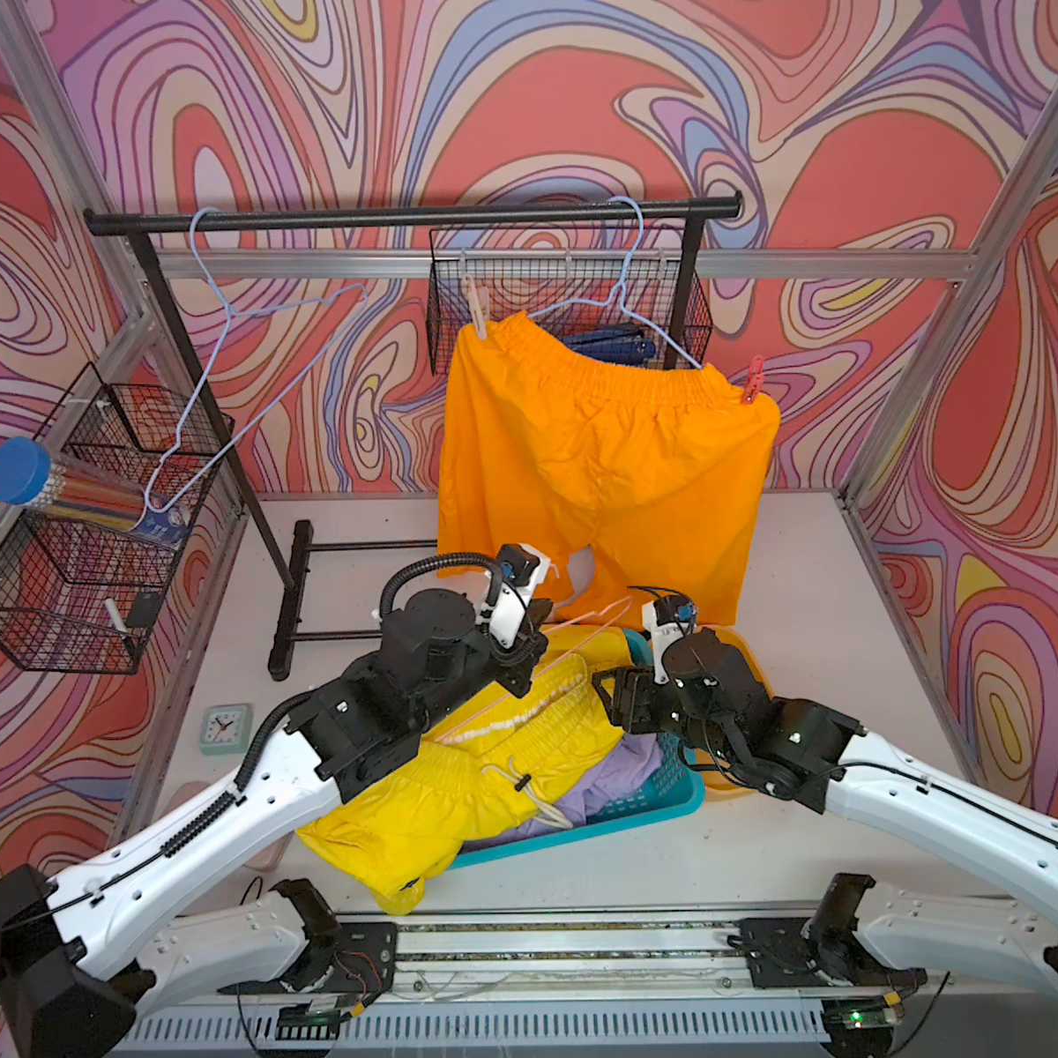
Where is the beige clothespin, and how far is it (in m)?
(480, 302), 0.763 m
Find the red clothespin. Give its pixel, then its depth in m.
(757, 376), 0.648 m
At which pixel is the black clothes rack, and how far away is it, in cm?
(295, 637), 102.2 cm
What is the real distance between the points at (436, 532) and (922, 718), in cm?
78.1
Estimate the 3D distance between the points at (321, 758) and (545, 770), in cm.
37.2
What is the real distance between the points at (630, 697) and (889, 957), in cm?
34.0
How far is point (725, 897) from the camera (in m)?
0.793
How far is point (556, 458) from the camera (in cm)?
80.0
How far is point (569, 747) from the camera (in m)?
0.801
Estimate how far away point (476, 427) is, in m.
0.885
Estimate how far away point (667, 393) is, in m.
0.704
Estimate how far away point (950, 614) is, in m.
0.998
